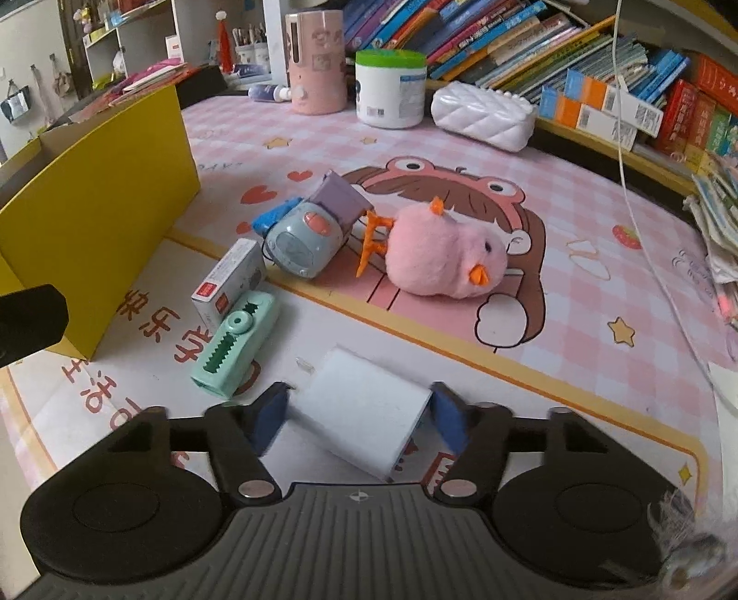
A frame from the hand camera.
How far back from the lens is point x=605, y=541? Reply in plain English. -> 3.5 centimetres, roughly.
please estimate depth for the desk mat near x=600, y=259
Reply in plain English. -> 24.0 centimetres from the camera.
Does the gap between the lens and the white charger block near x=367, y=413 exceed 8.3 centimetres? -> yes
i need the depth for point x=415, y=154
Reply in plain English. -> About 35.2 centimetres from the camera.
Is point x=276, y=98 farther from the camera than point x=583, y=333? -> yes
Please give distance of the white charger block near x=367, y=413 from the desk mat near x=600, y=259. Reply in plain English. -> Estimated: 24.4 centimetres.
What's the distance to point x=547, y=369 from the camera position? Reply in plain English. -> Estimated at 17.7 centimetres.
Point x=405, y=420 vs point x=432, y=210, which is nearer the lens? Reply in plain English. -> I'd say point x=405, y=420.
